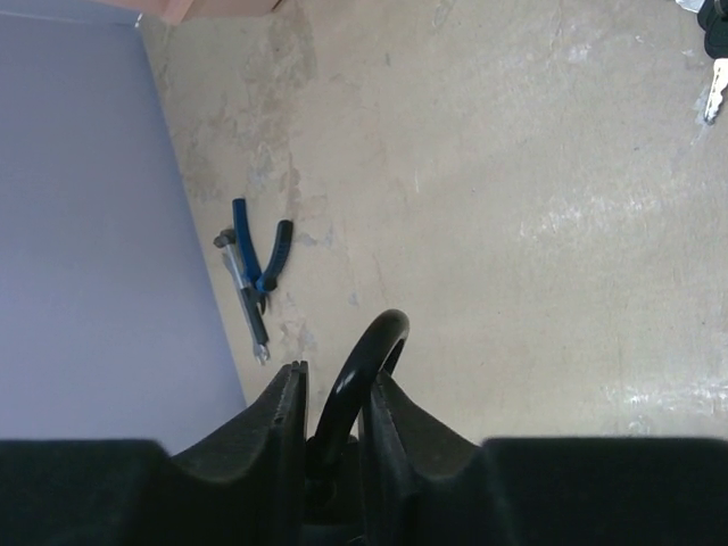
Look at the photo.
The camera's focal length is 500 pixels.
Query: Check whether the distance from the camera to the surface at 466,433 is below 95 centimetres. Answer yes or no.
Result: Yes.
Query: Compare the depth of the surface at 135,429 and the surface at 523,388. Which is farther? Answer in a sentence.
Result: The surface at 135,429 lies farther out.
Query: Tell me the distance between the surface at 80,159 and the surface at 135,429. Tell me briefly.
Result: Close to 40.7 centimetres.
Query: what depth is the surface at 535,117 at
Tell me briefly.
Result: 33.6 centimetres.
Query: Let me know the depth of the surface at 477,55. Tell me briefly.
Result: About 35.6 centimetres.
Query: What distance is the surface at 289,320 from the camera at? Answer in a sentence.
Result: It's roughly 62.3 centimetres from the lens.
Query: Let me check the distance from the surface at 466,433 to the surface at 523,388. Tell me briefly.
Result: roughly 8.2 centimetres
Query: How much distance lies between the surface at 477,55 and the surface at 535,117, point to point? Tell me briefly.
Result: Roughly 6.5 centimetres in a straight line.
